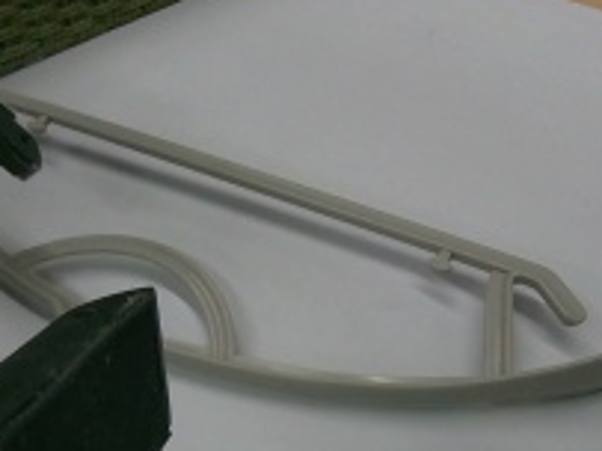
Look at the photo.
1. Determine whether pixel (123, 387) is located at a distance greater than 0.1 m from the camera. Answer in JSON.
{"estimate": false}
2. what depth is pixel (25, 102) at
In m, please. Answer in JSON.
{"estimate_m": 0.373}
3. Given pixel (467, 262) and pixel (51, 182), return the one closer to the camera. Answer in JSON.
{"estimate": "pixel (467, 262)"}
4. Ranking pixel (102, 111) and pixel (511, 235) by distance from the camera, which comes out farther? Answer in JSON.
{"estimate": "pixel (102, 111)"}
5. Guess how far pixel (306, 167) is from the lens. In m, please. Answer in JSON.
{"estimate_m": 0.335}
